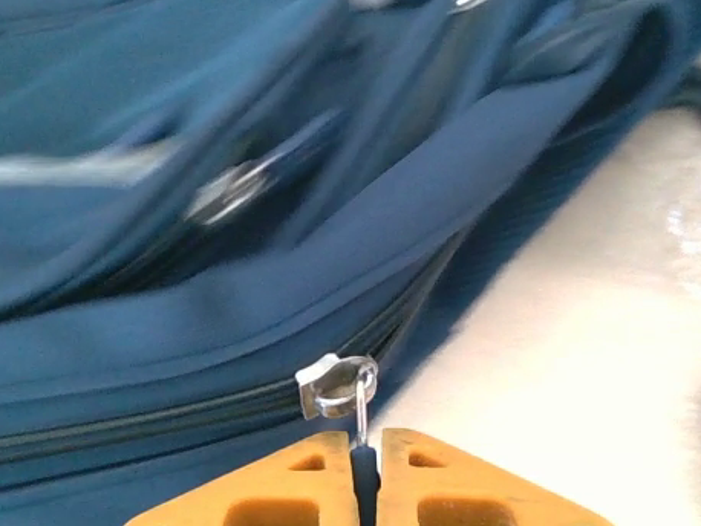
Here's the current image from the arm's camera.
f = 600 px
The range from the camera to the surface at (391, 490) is 2.9 inches.
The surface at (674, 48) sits 6.9 inches from the camera.
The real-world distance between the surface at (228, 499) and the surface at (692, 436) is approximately 8.2 inches.
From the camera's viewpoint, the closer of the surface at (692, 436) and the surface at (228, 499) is the surface at (228, 499).
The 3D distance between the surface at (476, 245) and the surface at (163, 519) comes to 6.8 inches.
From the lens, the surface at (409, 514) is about 2.7 inches away.
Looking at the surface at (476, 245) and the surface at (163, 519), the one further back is the surface at (476, 245).
